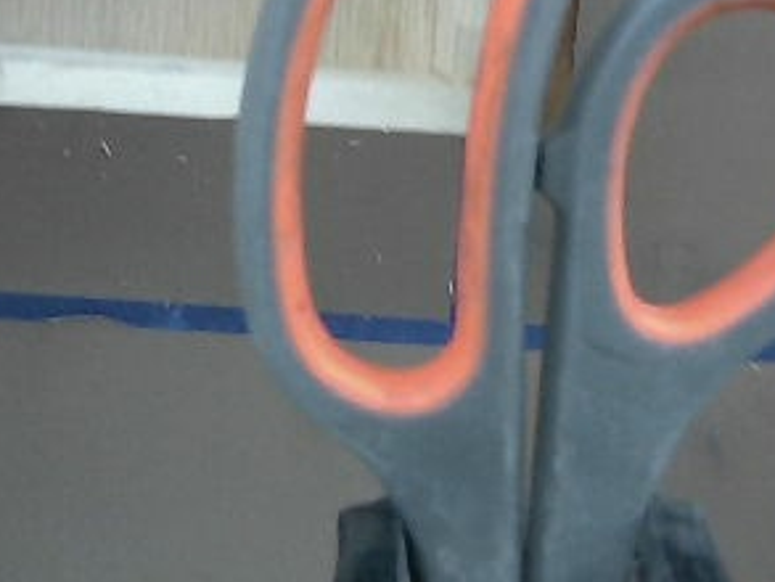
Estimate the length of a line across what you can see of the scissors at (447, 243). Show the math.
Actual size ≈ 6.3 cm
Edges: (240, 123), (709, 395)
Size in the image = sqrt((709 - 240)^2 + (395 - 123)^2) = 542 px
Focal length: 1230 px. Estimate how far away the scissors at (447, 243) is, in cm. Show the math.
Distance from the camera = focal length * actual size / size in the image = 1230 * 6.3 / 542 = 14.3 cm
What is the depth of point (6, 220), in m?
0.44
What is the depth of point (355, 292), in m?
0.44
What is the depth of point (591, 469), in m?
0.14
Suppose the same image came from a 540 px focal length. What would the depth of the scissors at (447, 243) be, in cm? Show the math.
Distance from the camera = focal length * actual size / size in the image = 540 * 6.3 / 542 = 6.3 cm
